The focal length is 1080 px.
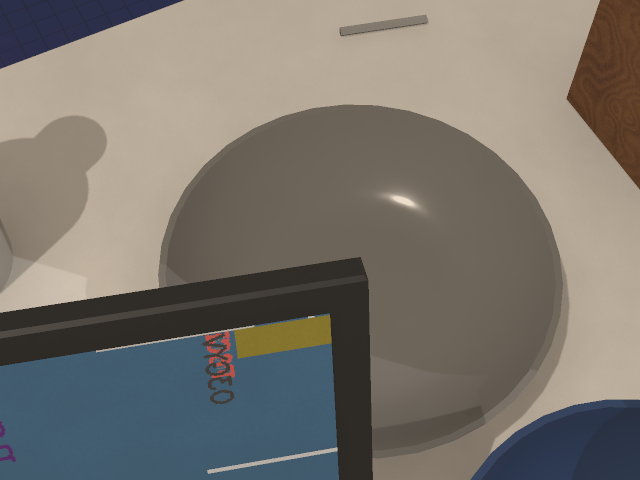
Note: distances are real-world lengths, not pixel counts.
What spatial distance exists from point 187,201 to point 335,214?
0.234 ft

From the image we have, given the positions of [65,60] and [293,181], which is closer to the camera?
[293,181]

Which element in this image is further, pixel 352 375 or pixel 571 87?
pixel 571 87

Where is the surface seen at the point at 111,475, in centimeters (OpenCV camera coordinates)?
(-5.0, 5.7, 26.1)

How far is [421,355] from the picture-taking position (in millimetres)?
460

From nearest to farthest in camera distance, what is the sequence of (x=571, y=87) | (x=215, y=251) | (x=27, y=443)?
(x=27, y=443) → (x=215, y=251) → (x=571, y=87)

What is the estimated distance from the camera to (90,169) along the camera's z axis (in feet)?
1.675

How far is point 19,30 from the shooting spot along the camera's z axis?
5.329 ft

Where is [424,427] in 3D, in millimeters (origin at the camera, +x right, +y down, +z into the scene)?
(41, 74, 426)

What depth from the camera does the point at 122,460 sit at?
0.259m

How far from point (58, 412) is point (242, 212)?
0.806ft

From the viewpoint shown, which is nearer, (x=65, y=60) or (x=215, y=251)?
(x=215, y=251)

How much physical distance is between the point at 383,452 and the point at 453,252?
113mm

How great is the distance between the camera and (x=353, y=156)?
0.497 m

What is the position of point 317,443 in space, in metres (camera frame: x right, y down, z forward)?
(-0.001, 0.050, 0.268)

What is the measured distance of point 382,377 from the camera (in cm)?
45.5

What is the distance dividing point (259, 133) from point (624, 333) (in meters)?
0.183

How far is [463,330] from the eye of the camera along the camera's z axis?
465 millimetres

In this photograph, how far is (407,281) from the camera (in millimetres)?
478

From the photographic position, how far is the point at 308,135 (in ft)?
1.614

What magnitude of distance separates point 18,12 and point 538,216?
1.345 metres

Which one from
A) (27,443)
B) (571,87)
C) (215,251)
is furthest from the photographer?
(571,87)
